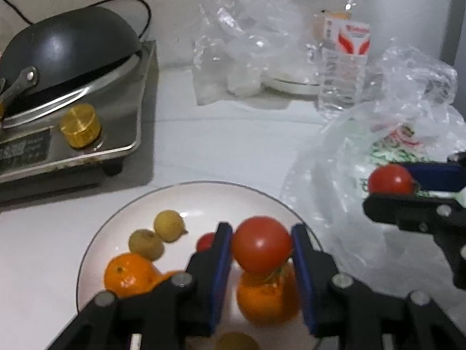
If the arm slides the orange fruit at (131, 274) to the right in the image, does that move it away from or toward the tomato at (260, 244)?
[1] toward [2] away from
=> 1
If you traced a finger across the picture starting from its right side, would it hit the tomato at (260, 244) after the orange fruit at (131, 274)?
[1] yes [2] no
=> 2
